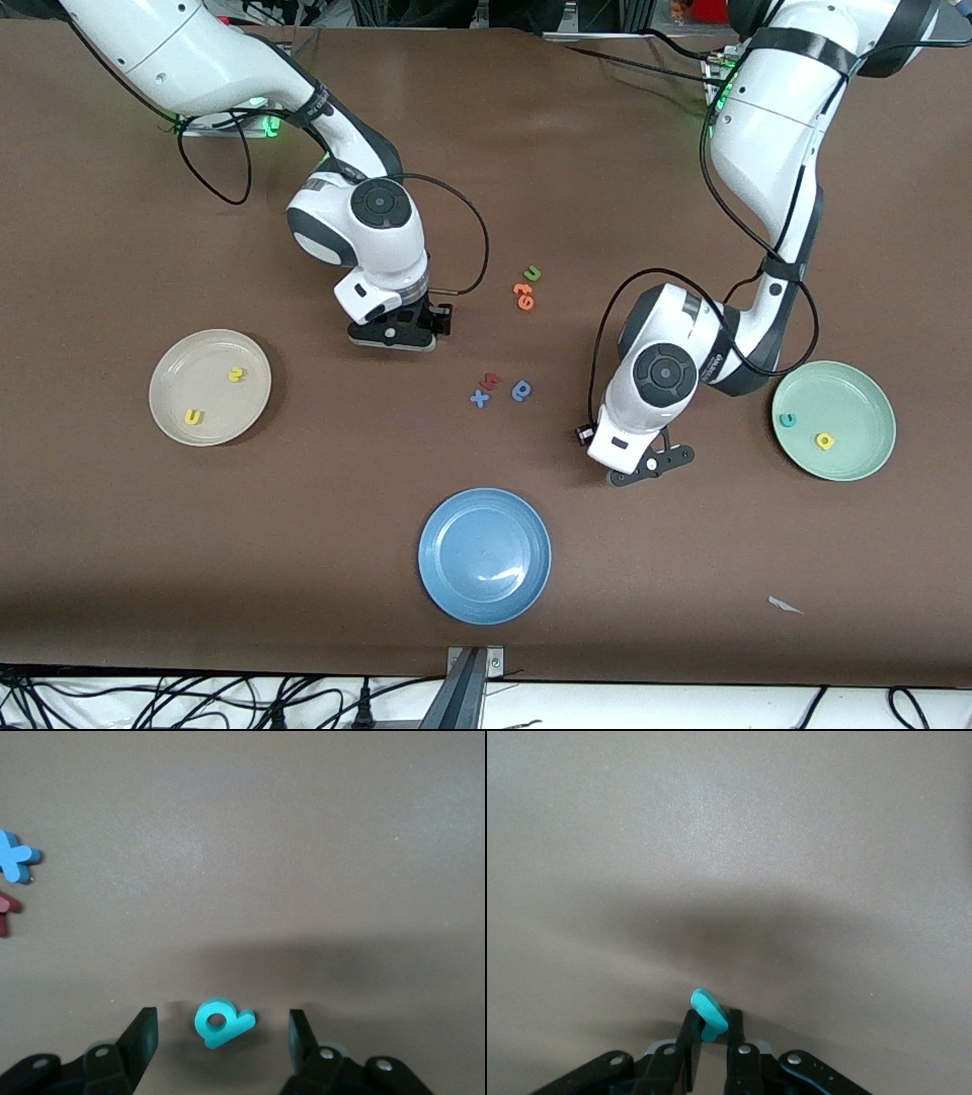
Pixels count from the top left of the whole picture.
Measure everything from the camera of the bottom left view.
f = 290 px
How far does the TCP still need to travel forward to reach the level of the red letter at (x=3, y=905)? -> Close to 0.012 metres.
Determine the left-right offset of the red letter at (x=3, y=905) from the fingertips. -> Approximately 0.128 metres left.
